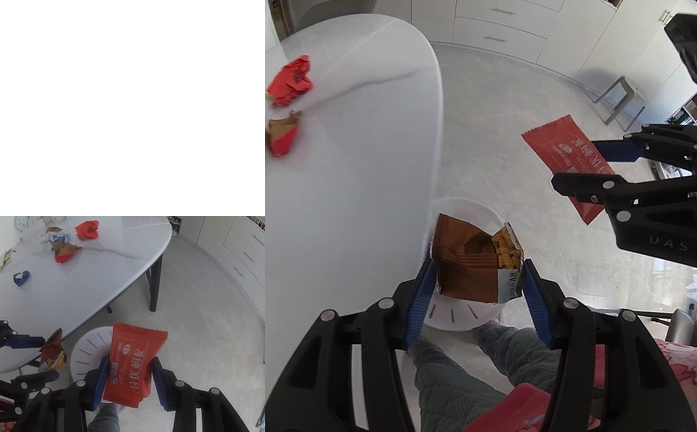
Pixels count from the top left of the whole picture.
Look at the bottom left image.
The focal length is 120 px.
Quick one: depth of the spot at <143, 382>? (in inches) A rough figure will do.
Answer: 3 inches
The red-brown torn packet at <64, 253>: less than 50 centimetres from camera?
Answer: Yep
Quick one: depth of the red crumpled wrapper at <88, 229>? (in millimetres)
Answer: 245 millimetres
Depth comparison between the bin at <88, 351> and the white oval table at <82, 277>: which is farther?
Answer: The bin
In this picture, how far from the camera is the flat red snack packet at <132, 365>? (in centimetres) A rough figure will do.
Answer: 8 centimetres
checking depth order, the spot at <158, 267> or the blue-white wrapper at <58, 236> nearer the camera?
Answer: The blue-white wrapper at <58, 236>
